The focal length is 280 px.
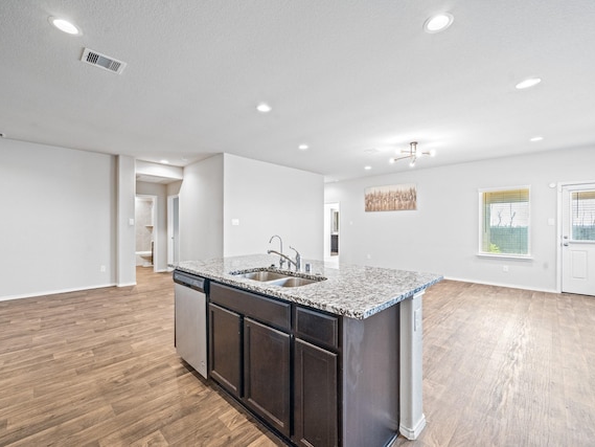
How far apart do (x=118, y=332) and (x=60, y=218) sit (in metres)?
3.13

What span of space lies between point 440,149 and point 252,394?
191 inches

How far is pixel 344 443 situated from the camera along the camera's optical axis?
4.31 ft

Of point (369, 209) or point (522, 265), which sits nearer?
point (522, 265)

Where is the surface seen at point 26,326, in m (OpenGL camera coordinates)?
(-3.35, -1.27, -3.42)

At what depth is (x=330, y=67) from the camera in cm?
233

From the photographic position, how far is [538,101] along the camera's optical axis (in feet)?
9.76

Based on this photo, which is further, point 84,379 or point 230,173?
point 230,173

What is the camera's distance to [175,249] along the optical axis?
7.72m

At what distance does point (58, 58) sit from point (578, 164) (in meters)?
7.34

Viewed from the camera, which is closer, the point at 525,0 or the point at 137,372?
the point at 525,0

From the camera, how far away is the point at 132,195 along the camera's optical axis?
18.5ft

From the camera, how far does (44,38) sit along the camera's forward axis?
6.49ft

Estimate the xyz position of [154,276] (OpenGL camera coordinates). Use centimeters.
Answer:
(-347, -129, -671)

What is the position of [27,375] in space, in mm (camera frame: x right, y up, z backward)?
(-2273, -1278, -2331)

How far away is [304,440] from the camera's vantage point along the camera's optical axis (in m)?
1.49

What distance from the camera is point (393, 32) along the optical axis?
6.20 feet

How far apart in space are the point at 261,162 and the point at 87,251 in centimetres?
380

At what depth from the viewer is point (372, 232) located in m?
7.74

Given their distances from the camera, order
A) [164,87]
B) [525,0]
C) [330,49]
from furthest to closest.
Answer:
[164,87], [330,49], [525,0]

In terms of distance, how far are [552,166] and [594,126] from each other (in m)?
1.50

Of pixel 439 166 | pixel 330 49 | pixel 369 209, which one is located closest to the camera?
pixel 330 49

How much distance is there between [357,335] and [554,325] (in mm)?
3694
